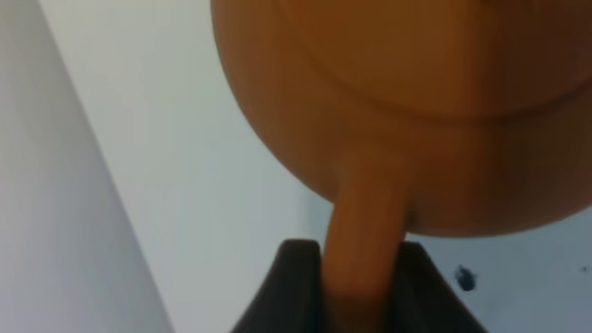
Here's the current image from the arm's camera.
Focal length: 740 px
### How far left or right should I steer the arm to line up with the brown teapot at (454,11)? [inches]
It comes to 0.5 inches right.

